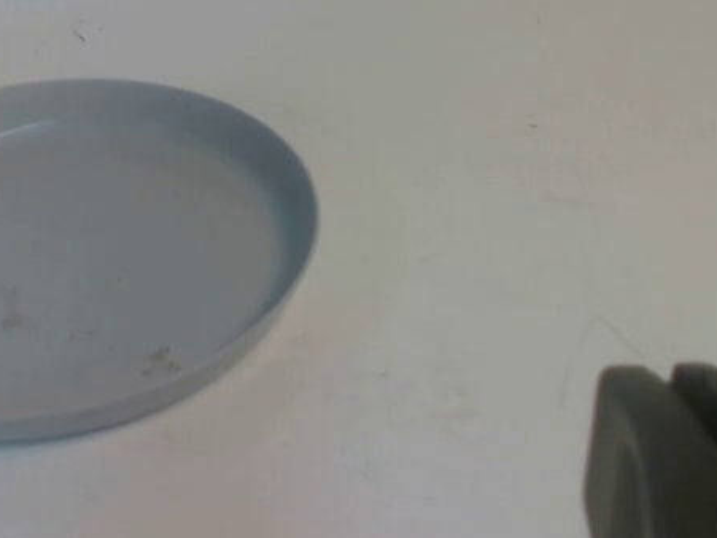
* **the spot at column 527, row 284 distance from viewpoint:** 36.5 cm
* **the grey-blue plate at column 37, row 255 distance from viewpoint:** 34.3 cm
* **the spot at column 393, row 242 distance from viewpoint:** 37.4 cm
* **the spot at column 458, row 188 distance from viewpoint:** 40.5 cm
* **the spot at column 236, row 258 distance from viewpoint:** 35.1 cm
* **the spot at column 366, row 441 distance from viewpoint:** 30.1 cm
